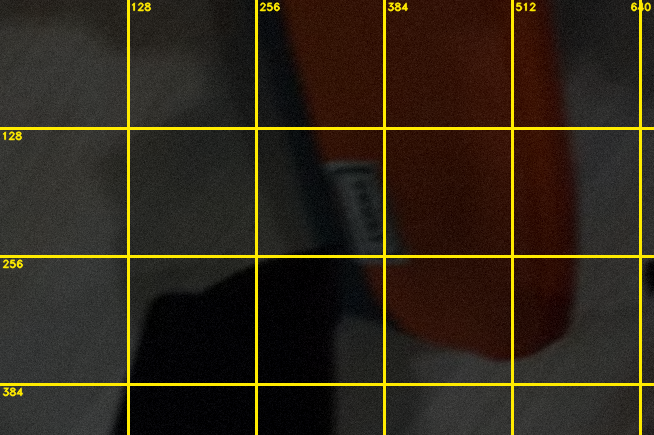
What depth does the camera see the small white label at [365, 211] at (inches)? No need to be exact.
9 in.
